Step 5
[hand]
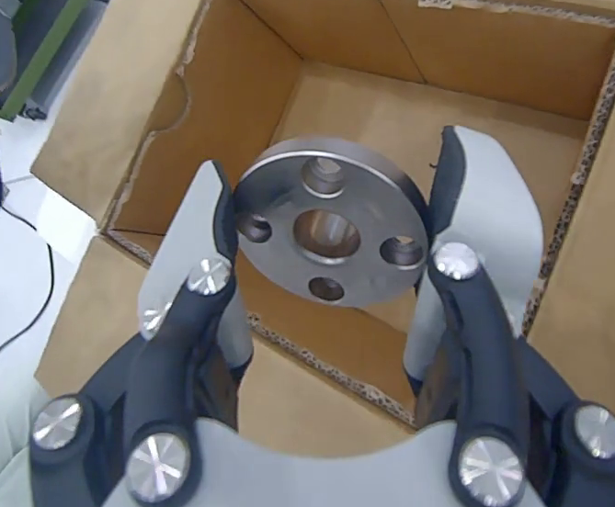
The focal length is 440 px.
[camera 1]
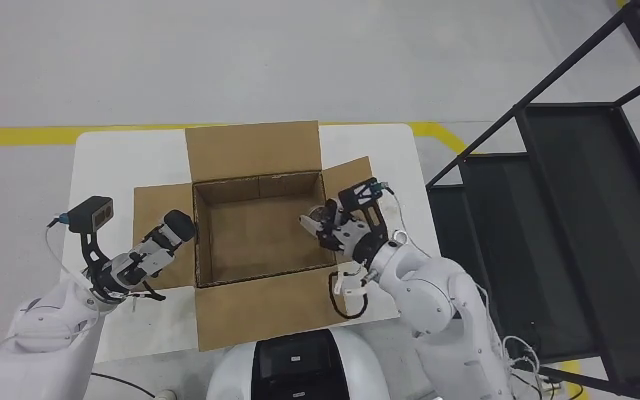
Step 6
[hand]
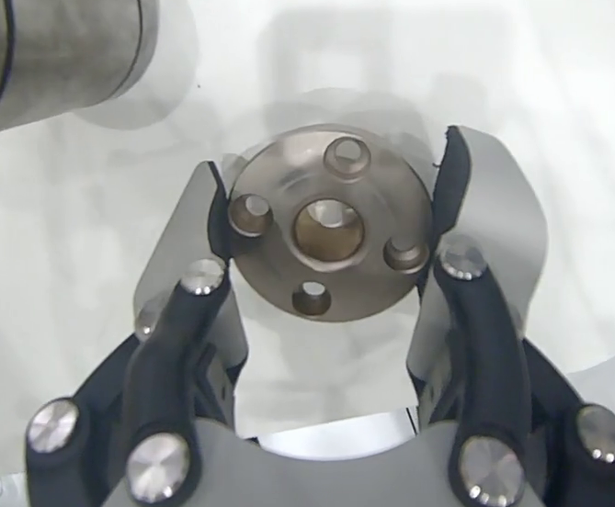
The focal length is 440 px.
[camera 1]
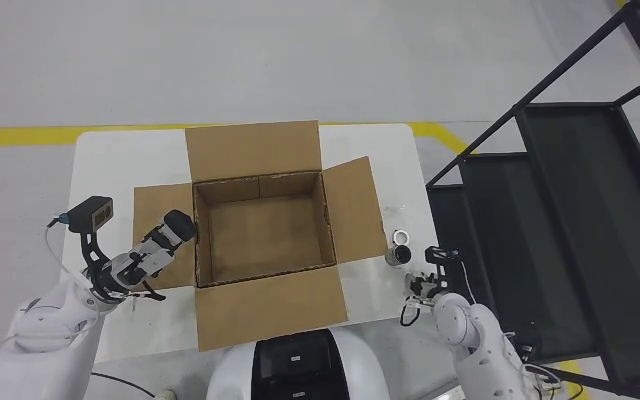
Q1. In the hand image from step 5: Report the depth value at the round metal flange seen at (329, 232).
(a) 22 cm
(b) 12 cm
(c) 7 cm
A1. b

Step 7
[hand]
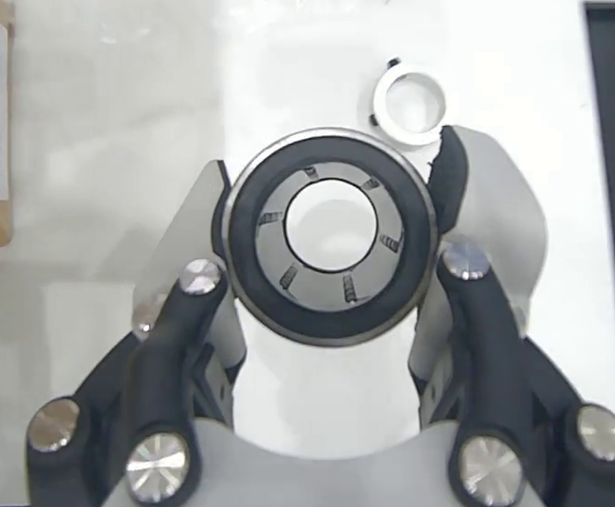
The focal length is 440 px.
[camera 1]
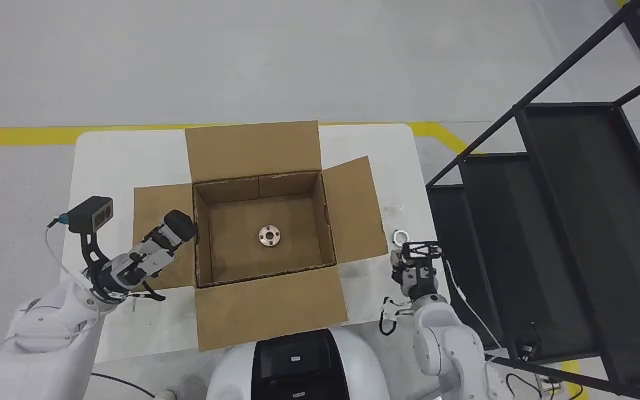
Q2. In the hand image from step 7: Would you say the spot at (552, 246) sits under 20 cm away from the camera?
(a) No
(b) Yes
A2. a

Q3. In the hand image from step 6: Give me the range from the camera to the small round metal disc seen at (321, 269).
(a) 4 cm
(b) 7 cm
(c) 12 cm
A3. c

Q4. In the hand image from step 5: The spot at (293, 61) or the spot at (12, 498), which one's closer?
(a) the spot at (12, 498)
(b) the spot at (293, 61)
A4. b

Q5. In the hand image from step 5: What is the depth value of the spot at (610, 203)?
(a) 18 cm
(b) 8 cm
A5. a

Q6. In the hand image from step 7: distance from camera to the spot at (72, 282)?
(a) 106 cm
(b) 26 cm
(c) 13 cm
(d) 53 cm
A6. b

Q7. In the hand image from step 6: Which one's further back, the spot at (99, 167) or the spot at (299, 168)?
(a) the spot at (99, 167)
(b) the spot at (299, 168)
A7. a

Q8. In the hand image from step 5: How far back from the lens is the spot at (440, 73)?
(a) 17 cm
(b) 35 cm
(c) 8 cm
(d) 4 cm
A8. b

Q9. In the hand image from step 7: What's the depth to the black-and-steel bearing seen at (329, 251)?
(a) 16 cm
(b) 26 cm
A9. b

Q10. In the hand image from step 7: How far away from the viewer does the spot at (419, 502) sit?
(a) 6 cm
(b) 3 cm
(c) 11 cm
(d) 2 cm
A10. a

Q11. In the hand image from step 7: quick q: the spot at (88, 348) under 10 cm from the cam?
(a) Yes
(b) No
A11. b

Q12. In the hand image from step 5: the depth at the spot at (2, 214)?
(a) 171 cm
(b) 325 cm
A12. a

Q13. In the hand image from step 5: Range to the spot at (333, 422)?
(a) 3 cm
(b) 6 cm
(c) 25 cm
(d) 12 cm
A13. c

